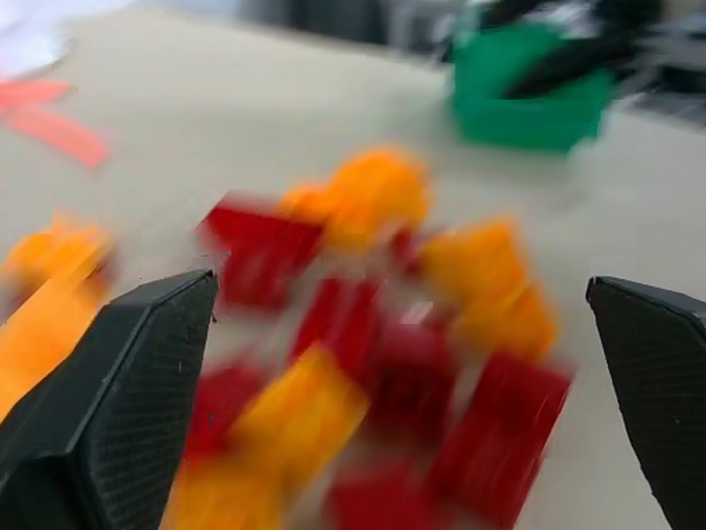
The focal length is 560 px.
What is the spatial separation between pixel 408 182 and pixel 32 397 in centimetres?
25.1

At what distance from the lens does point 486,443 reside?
0.186 metres

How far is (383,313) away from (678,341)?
0.521 feet

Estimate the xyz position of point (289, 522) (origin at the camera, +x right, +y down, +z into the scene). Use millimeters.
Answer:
(-21, 87, 187)

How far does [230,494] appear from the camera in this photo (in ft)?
0.538

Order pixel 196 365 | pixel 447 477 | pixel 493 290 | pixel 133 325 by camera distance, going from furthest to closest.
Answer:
pixel 493 290 > pixel 447 477 > pixel 196 365 > pixel 133 325

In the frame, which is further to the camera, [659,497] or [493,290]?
[493,290]

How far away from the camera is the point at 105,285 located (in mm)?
251

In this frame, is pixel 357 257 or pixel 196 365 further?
pixel 357 257

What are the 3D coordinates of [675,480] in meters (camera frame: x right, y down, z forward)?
(0.043, 0.029, 0.072)

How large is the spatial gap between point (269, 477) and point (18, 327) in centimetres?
9.9

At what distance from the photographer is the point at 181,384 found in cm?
8.5

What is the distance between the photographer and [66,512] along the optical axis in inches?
2.31

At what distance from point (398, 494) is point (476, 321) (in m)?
0.090

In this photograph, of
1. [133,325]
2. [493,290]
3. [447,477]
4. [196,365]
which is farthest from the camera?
[493,290]

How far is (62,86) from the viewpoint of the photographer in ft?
1.582

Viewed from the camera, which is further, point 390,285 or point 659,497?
point 390,285

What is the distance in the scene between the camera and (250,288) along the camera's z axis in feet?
0.831

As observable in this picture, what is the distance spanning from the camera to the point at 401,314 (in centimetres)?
22.9

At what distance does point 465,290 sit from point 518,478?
0.303 feet

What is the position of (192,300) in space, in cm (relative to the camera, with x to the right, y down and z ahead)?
(-2.6, 0.6, 9.1)

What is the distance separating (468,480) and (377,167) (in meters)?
0.172

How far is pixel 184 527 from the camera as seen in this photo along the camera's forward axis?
15.5 centimetres
